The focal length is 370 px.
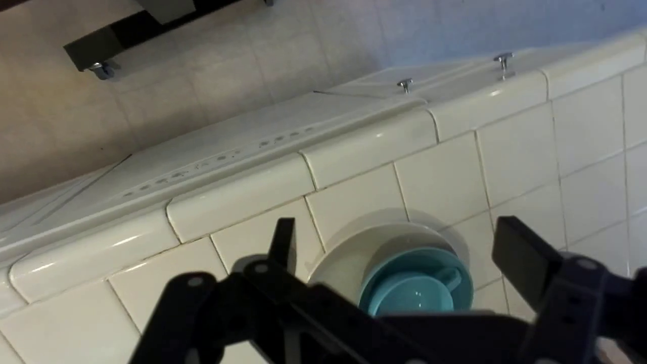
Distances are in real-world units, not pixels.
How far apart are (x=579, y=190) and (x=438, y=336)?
53.1cm

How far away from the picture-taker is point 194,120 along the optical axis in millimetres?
1277

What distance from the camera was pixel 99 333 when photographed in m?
0.405

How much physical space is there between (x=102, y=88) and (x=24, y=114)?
0.808 ft

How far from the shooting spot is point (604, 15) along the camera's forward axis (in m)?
1.537

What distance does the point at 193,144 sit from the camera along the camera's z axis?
862 millimetres

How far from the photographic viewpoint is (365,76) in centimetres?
133.2

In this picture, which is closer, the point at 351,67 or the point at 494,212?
the point at 494,212

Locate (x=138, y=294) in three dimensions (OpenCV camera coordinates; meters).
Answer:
(-0.204, 0.121, 0.404)

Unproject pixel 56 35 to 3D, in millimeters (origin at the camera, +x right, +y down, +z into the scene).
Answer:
(-813, -451, 1119)

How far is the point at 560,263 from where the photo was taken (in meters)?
0.121

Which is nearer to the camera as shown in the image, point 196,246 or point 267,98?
point 196,246

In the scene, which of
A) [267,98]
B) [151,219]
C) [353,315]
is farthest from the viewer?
[267,98]

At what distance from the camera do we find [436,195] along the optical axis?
0.458m

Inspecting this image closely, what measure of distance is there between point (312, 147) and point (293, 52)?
97.0cm

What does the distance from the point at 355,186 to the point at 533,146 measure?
24.1 centimetres

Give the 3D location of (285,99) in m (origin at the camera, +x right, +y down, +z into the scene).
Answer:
(-0.146, -0.305, 1.327)

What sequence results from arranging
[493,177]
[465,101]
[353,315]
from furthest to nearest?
[493,177] > [465,101] > [353,315]

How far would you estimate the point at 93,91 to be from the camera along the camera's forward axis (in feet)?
3.884

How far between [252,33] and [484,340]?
1.313 m

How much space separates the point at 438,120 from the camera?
17.06 inches

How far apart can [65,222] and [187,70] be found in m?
0.896

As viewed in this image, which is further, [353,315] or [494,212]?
[494,212]
